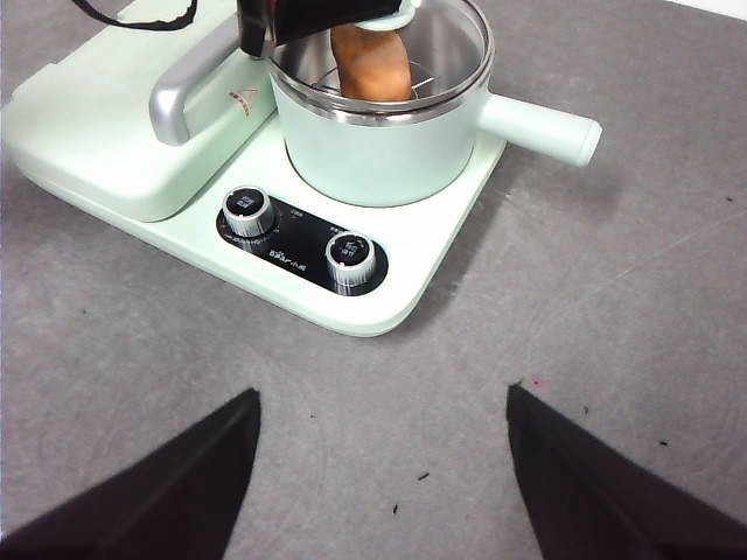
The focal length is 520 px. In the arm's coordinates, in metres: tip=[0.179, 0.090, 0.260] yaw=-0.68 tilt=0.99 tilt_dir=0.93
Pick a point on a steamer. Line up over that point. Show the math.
Steamer: at (385, 137)
Spot straight below the gripper: below the image
Offset right in the image ≈ -0.005 m
Offset up in the image ≈ 0.221 m
Image right, in the arm's axes = (cos(yaw), sin(yaw)) = (cos(-0.68), sin(-0.68)) = (0.778, -0.629)
Image up, in the arm's axes = (-sin(yaw), cos(yaw)) = (0.629, 0.778)
Move = offset right * image right + offset up * image up = -0.005 * (0.778, -0.629) + 0.221 * (0.629, 0.778) = (0.135, 0.175) m
New position = tip + move = (0.179, 0.090) + (0.135, 0.175) = (0.314, 0.265) m
Length of the move = sqrt(0.135^2 + 0.175^2) = 0.221 m
Lined up before the move (within 0.02 m)? 0.221 >= 0.02, so no
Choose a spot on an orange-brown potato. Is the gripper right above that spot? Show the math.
Orange-brown potato: at (370, 62)
Spot straight below the gripper: below the image
Offset right in the image ≈ -0.014 m
Offset up in the image ≈ 0.274 m
Image right, in the arm's axes = (cos(yaw), sin(yaw)) = (cos(-0.68), sin(-0.68)) = (0.778, -0.629)
Image up, in the arm's axes = (-sin(yaw), cos(yaw)) = (0.629, 0.778)
Move = offset right * image right + offset up * image up = -0.014 * (0.778, -0.629) + 0.274 * (0.629, 0.778) = (0.161, 0.222) m
New position = tip + move = (0.179, 0.090) + (0.161, 0.222) = (0.340, 0.312) m
Length of the move = sqrt(0.161^2 + 0.222^2) = 0.274 m
Lined up (within 0.02 m)? 0.274 >= 0.02, so no
